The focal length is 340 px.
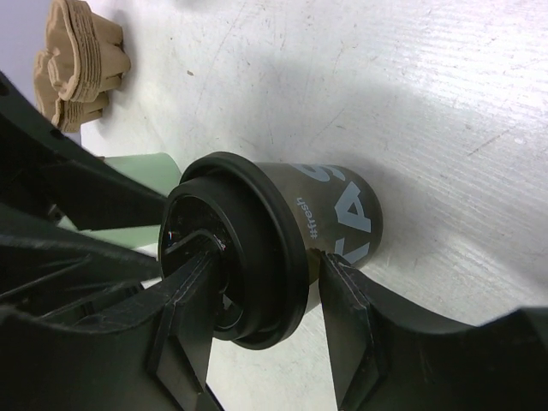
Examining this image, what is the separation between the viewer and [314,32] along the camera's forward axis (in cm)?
21.1

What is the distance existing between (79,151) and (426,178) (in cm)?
18.9

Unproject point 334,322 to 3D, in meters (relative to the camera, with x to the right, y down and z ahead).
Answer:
(0.021, 0.039, 0.112)

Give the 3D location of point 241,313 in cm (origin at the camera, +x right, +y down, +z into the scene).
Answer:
(-1.2, 4.3, 13.1)

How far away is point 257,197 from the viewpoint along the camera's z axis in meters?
0.13

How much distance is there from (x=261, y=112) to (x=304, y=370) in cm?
20.9

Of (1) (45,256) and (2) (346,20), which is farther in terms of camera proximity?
(2) (346,20)

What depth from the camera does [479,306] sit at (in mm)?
166

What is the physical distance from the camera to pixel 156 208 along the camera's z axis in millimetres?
198

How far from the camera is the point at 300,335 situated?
0.883ft

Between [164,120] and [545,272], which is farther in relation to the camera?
[164,120]

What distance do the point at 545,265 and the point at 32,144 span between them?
25.0 cm

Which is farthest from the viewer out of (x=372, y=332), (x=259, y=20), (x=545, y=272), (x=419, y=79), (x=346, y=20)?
(x=259, y=20)

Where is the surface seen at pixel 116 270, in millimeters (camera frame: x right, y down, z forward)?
(-78, 33, 168)

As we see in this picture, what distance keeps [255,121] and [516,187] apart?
7.09 inches

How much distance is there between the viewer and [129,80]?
1.430 ft

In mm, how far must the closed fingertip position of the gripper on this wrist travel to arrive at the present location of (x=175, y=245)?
45

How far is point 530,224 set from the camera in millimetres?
145

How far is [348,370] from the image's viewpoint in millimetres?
91

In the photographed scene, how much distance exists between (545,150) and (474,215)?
39 millimetres

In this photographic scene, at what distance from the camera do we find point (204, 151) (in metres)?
0.33

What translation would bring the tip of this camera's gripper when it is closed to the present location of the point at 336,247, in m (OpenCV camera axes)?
(0.032, 0.001, 0.004)

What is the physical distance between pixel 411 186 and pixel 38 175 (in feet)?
0.67

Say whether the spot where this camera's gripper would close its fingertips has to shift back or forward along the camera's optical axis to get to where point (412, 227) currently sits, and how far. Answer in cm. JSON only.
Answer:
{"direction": "forward", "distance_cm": 3.6}

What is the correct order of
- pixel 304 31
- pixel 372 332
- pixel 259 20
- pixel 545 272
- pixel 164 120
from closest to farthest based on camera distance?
pixel 372 332, pixel 545 272, pixel 304 31, pixel 259 20, pixel 164 120

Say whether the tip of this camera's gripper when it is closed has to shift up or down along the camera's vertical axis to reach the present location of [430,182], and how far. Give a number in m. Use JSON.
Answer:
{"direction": "up", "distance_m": 0.030}

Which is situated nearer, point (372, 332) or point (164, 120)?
point (372, 332)
